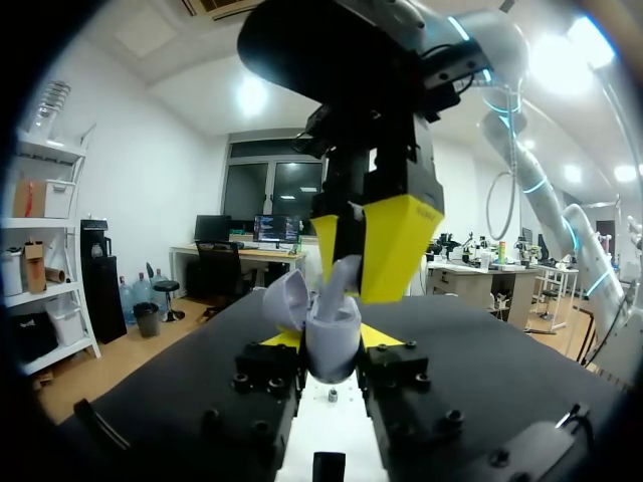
Where along the depth axis is the small pale earbud located at (342,272), counting from the camera? Answer: 0.07 m
Report the depth value at the pale earbud case located at (333,348). Answer: 0.07 m
How far into the scene is the spot at (266,271), counting from the camera? Answer: 2.35 m
Quick check: how far is the small pale earbud located at (342,272) from the pale earbud case located at (333,348)? Answer: 0.03 m
The spot at (491,295) and the spot at (445,121): distance? Answer: 2.22 m
Between the spot at (409,151) and the spot at (303,243), what's the distance? Answer: 2.78 m
